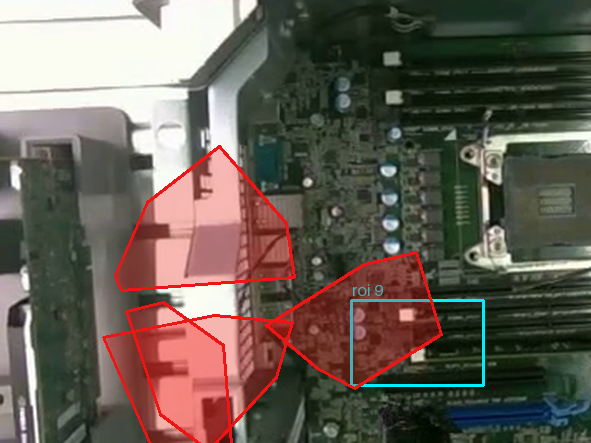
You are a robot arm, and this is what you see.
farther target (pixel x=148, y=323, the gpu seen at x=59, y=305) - Pixel x=148, y=323.
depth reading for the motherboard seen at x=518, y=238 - 0.346 meters.
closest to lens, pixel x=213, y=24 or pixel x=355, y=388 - Pixel x=213, y=24.
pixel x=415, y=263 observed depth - 0.353 meters.
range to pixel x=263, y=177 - 0.353 meters.
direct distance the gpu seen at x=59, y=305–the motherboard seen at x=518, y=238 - 0.237 meters.
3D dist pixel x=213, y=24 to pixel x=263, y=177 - 0.144 meters.
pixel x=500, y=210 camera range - 0.347 meters.
